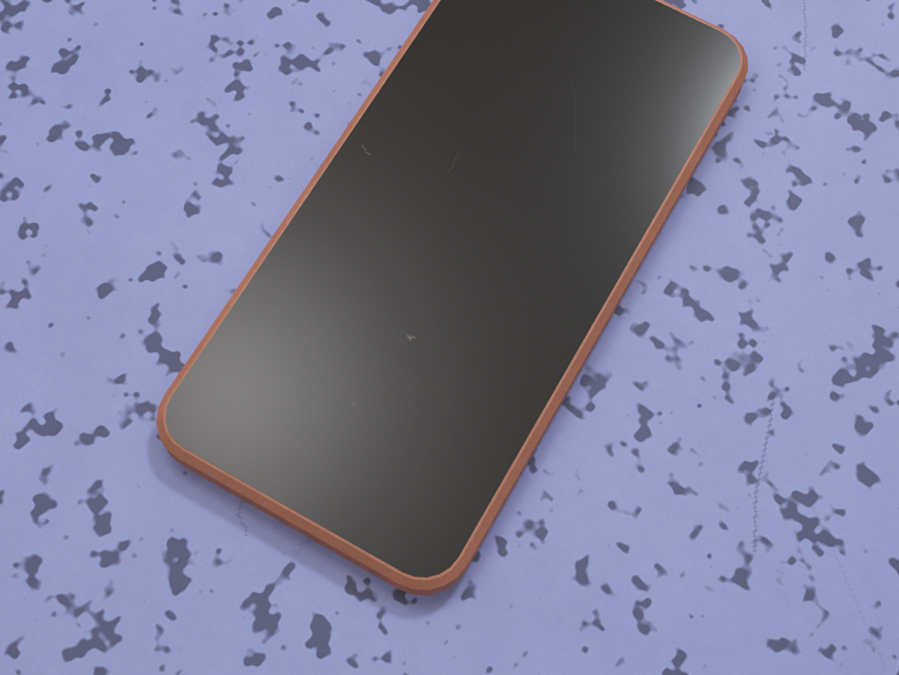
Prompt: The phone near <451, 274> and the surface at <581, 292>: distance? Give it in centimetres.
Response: 2.7 centimeters

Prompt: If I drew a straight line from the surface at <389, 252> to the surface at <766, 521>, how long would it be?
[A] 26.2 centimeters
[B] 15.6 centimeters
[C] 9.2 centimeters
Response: [C] 9.2 centimeters

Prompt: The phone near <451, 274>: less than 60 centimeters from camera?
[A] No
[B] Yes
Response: [B] Yes

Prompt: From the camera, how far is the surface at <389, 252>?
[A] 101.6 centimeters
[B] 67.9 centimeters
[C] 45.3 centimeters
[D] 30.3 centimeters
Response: [D] 30.3 centimeters

